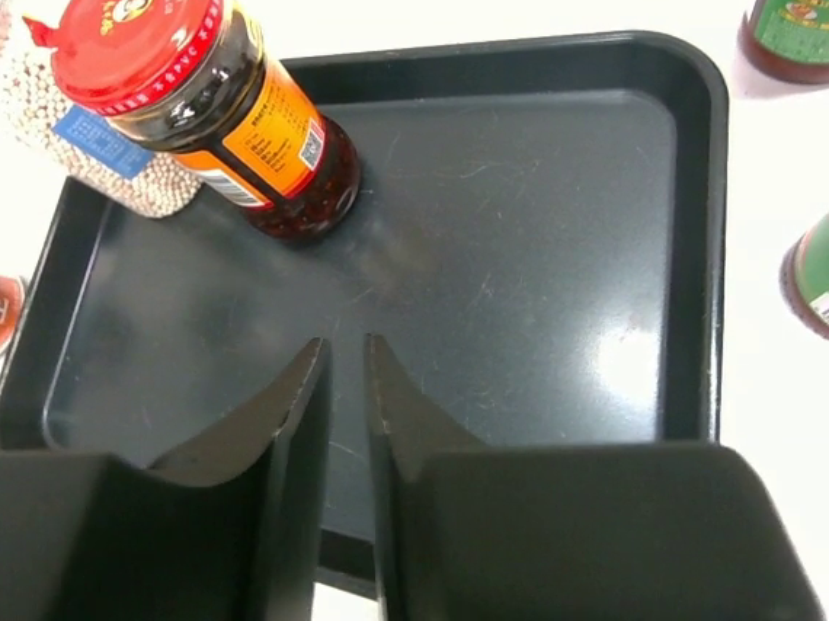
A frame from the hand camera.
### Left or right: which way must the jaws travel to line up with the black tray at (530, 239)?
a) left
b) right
b) right

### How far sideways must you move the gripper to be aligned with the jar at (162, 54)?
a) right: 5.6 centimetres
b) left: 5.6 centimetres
b) left: 5.6 centimetres

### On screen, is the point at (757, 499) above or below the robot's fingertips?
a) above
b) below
b) below

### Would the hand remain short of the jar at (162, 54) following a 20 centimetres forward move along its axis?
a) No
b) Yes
a) No

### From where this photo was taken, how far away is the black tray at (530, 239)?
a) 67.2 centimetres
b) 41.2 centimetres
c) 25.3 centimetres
c) 25.3 centimetres

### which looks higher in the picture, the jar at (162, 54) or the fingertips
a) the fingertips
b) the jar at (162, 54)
b) the jar at (162, 54)

